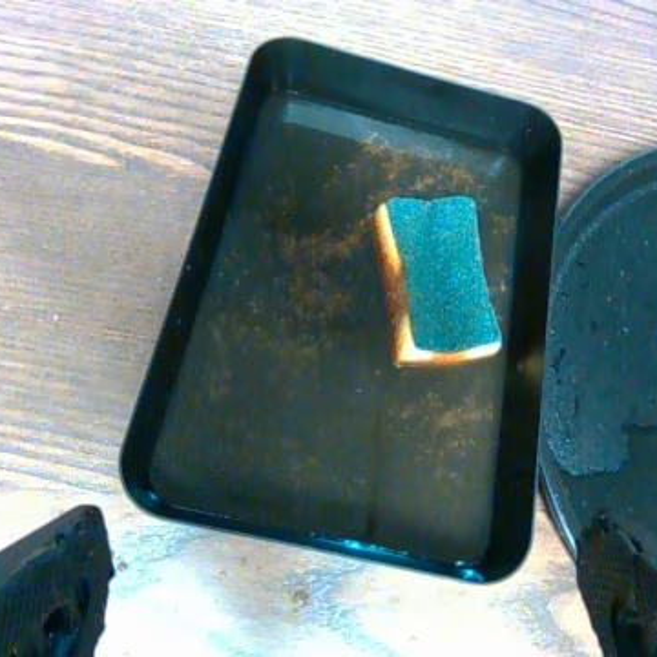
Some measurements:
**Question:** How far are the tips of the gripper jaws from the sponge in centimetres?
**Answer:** around 21.9 centimetres

